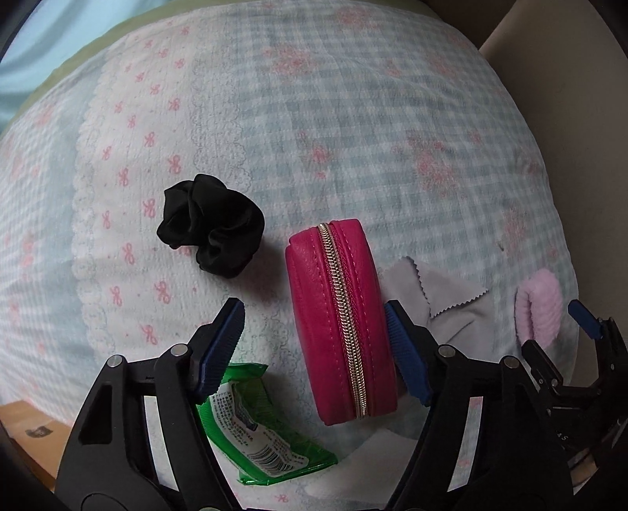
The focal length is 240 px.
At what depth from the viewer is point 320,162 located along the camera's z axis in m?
0.16

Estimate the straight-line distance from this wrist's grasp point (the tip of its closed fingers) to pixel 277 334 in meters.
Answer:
0.04

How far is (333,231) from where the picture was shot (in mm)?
100

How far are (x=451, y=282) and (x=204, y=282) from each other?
6.65 inches

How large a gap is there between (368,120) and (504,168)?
154 mm

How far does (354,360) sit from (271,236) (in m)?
0.10

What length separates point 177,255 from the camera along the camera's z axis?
14.4 centimetres

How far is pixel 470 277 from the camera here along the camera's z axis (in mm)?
162

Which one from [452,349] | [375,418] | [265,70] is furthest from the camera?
[265,70]

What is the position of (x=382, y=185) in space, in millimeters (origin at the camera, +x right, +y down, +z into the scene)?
(49, -40, 164)

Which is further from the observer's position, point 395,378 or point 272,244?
point 272,244

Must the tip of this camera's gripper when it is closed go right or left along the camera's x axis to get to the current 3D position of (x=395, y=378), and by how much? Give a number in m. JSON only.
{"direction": "right", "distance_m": 0.035}

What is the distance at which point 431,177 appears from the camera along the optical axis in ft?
0.56

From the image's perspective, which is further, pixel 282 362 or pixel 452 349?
pixel 282 362

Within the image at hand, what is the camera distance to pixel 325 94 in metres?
0.17

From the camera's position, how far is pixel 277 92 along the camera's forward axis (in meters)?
0.17

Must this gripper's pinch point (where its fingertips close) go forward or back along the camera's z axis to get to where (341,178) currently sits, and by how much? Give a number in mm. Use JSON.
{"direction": "forward", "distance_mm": 31}

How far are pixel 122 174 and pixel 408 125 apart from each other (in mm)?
239

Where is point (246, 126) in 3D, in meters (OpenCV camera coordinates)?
(-0.050, -0.085, 0.160)

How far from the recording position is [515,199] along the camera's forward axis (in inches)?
7.04

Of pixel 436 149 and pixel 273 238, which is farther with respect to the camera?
pixel 436 149

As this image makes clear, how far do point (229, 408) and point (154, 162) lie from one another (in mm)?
173

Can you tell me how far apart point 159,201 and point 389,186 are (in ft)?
0.55

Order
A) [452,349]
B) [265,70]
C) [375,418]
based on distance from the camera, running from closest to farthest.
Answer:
[452,349], [375,418], [265,70]

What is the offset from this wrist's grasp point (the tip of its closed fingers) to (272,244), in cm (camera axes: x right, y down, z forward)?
(-2.6, -3.3, 2.2)

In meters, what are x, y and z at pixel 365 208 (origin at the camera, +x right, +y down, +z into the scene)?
(0.035, -0.023, 0.161)

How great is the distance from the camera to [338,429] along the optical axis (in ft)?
0.46
